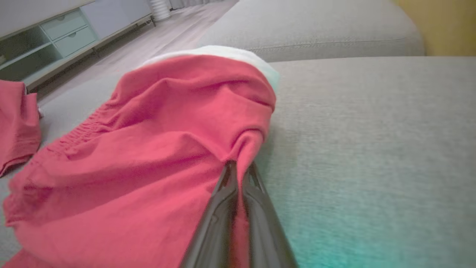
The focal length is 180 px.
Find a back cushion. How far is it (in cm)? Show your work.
Location: (316, 29)
Opposite edges: (207, 31), (419, 31)
Apparent span = 419 - 207 = 212 px
Real span ≈ 49.2 cm
Depth = focal length × real span / apparent span = 180 × 49.2 / 212 = 41.8 cm
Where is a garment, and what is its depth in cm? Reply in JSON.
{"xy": [148, 156], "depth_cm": 10.9}
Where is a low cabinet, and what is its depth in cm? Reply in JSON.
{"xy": [55, 34], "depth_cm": 152.9}
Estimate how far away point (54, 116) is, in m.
0.282
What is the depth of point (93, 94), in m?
0.310
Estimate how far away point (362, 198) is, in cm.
9.9
